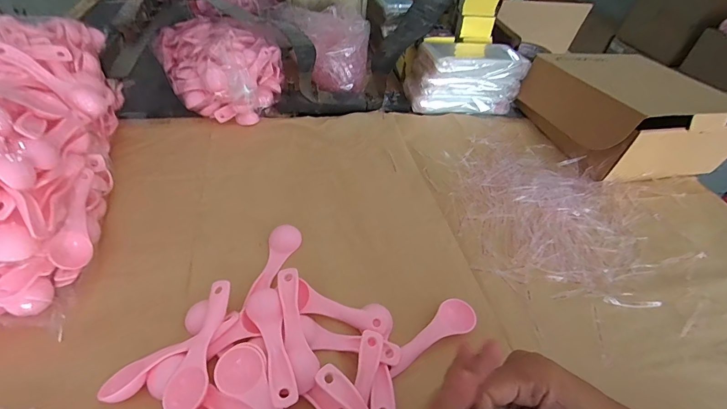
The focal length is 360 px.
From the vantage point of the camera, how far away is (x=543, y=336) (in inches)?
14.47

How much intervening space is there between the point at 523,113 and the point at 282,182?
0.50 metres

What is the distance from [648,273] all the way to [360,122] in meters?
0.45

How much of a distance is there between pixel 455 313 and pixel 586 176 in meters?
0.39

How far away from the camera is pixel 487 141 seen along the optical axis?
621mm

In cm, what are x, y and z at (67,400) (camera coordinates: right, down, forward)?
(-23.9, 15.8, 29.1)

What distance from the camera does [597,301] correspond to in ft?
1.31

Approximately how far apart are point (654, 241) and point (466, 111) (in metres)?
0.36

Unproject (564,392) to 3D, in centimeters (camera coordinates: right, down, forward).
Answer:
(11.5, 10.8, 20.7)

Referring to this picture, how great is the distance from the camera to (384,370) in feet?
1.03

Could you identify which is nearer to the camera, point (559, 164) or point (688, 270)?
point (688, 270)

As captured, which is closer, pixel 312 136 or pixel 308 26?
pixel 312 136

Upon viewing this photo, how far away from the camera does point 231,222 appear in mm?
426

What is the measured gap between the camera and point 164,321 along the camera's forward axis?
1.128 ft

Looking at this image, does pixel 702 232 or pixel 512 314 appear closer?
pixel 512 314

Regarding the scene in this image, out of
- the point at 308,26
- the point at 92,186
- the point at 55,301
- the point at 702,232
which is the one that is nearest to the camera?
the point at 55,301

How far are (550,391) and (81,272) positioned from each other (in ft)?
1.34

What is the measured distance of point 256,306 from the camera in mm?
332

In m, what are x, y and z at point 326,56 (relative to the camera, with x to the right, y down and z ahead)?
(-0.068, -0.268, 0.653)

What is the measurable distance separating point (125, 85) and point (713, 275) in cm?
87.3

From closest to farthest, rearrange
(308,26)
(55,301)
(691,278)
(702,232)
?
(55,301), (691,278), (702,232), (308,26)

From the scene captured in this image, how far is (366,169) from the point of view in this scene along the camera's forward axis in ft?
1.78

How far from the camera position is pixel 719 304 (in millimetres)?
427
